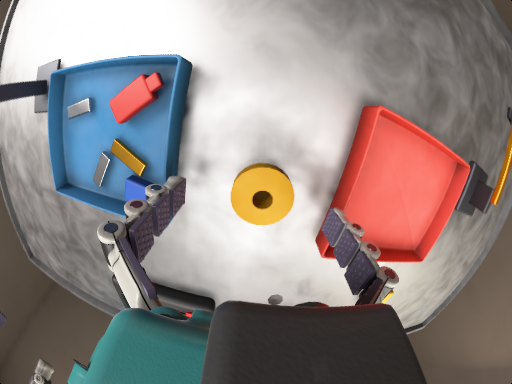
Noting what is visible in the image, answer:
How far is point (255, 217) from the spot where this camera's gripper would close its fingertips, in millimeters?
24

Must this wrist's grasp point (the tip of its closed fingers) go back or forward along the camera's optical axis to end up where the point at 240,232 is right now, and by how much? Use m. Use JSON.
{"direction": "forward", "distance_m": 0.048}

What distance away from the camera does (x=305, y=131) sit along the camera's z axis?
0.154 meters

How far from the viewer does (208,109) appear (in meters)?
0.148

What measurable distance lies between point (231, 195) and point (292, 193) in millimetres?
52

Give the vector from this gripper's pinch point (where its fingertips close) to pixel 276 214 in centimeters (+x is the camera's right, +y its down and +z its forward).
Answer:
(1.6, 0.9, 2.0)

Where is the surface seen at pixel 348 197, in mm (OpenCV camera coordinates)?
(78, 5, 149)

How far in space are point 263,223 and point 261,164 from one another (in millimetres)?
54

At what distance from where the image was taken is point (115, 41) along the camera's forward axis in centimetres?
11.2

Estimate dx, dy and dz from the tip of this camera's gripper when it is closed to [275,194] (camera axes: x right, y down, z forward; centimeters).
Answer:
(1.5, -0.9, 1.1)

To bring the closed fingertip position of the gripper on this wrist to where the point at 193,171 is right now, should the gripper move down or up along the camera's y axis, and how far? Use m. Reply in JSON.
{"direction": "up", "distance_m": 0.030}

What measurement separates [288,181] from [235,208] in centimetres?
5.2

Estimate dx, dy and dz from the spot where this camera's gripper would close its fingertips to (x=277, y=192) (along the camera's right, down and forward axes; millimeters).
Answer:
(16, -10, 10)

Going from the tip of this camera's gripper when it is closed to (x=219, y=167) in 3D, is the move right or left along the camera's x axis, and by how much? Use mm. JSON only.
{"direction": "left", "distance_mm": 34}

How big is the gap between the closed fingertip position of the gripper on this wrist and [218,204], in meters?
0.052

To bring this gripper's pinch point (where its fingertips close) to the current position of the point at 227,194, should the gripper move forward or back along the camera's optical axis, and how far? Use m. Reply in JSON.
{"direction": "forward", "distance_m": 0.030}

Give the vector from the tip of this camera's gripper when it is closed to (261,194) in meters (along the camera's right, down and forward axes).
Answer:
(0.003, -0.008, 0.030)

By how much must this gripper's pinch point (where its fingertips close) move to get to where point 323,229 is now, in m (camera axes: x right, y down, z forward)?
(0.055, 0.021, 0.003)

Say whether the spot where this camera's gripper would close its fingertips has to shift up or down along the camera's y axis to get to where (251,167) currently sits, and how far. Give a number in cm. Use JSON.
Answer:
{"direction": "up", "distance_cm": 3.1}

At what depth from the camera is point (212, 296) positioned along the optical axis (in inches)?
9.75
